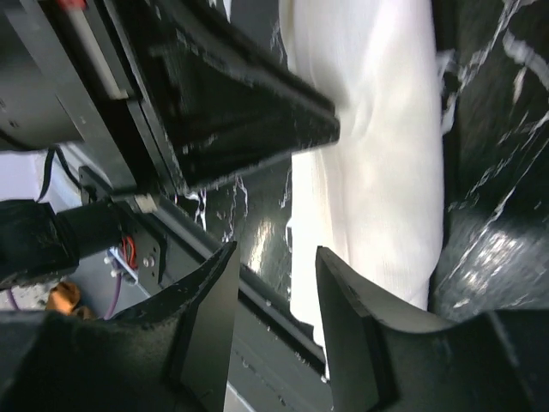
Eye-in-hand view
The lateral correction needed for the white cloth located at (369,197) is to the right.
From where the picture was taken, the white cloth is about 0.19m away.
